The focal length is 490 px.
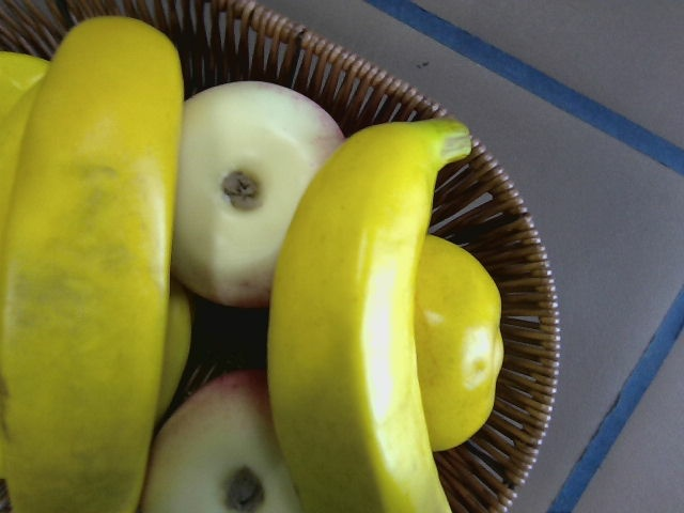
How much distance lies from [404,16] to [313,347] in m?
0.171

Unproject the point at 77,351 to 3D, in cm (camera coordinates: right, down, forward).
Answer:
(-6.4, 2.3, 11.9)

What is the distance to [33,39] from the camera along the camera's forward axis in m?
0.209

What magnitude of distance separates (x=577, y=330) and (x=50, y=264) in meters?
0.212

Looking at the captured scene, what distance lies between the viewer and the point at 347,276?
0.120 m

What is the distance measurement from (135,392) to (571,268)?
189mm

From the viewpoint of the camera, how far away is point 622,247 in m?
0.226

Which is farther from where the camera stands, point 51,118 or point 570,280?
point 570,280

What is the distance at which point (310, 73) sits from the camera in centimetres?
19.1

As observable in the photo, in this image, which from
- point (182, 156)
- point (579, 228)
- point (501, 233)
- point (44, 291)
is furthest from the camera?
point (579, 228)

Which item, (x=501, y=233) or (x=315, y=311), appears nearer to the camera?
(x=315, y=311)

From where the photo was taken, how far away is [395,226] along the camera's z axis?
0.127 meters

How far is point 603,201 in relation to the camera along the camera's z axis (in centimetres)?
22.5

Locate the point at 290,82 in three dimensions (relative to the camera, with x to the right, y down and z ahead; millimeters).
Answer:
(-21, -68, 196)

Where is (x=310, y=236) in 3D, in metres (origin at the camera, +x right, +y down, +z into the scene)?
(-0.008, -0.005, 0.126)

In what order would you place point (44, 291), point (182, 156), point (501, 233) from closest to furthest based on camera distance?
point (44, 291), point (182, 156), point (501, 233)

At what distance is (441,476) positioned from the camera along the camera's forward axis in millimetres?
208

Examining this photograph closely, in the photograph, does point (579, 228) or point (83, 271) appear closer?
point (83, 271)

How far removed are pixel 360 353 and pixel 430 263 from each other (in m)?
0.052

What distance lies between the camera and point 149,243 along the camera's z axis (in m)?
0.121

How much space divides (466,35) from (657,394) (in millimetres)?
188

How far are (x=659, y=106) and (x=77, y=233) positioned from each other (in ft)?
0.784

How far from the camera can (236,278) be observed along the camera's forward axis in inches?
6.16
